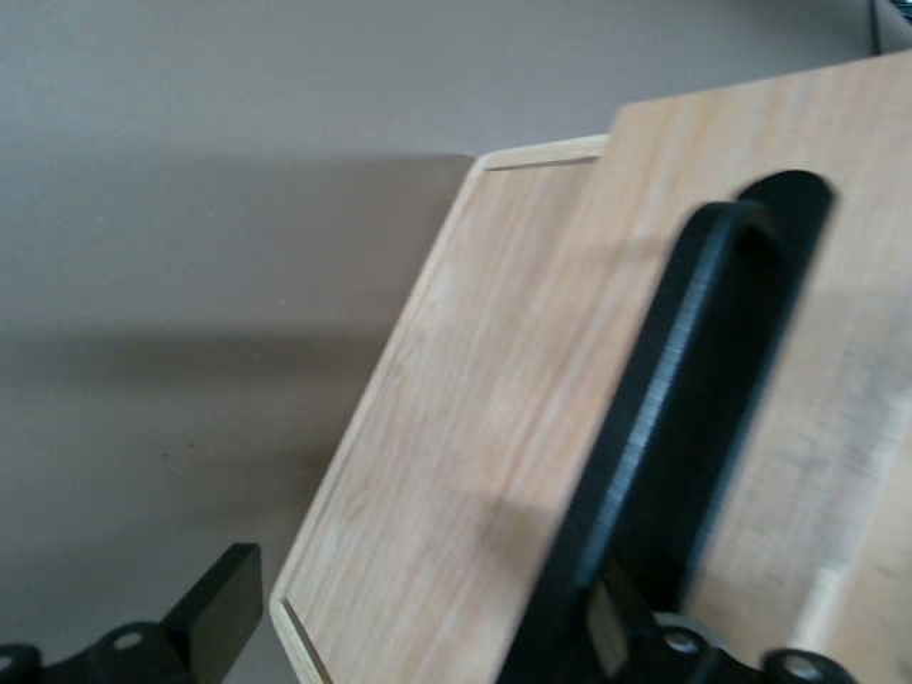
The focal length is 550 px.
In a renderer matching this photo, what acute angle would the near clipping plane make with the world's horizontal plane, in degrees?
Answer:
about 37 deg
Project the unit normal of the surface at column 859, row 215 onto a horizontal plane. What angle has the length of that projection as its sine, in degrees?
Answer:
about 84 deg
